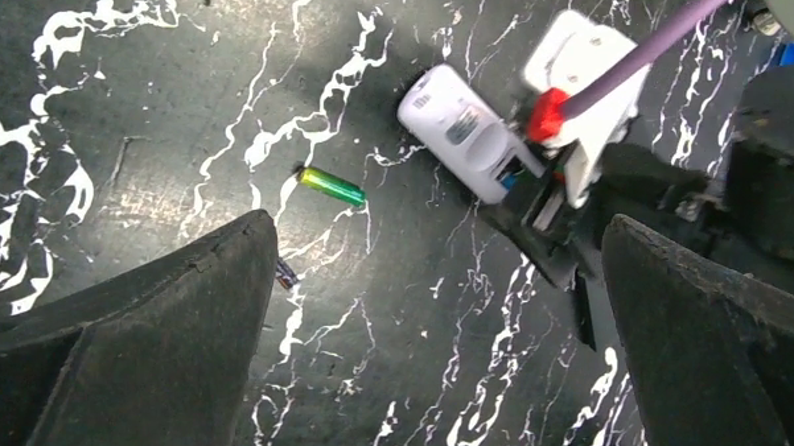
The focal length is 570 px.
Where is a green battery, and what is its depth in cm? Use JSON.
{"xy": [315, 178], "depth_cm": 33.0}
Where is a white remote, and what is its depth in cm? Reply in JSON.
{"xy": [447, 115], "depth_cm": 34.9}
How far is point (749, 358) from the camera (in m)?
0.078
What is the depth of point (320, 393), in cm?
37.1
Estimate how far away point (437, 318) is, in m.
0.408
